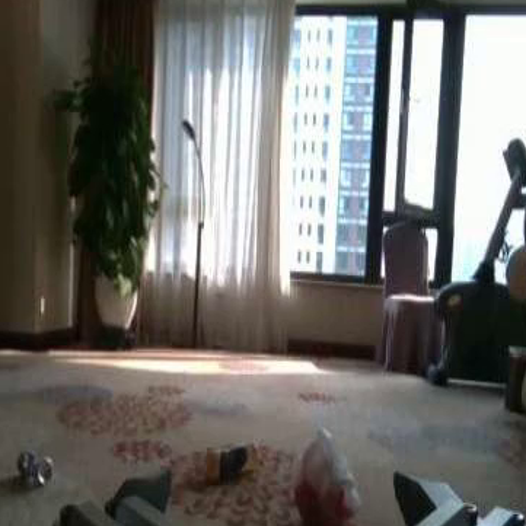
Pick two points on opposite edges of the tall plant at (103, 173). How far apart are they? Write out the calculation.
Physical size: about 62.6 cm
Edge pixels: (68, 179), (154, 166)
Size in the image = sqrt((154 - 68)^2 + (179 - 166)^2) = 87 px
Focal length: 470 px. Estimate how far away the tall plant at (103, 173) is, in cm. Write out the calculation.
Depth = focal length * physical size / size in the image = 470 * 62.6 / 87 = 338.2 cm
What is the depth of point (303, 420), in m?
2.063
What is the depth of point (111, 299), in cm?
341.6
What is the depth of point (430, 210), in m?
4.019
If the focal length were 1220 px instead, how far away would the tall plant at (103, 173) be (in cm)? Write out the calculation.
Depth = focal length * physical size / size in the image = 1220 * 62.6 / 87 = 877.8 cm
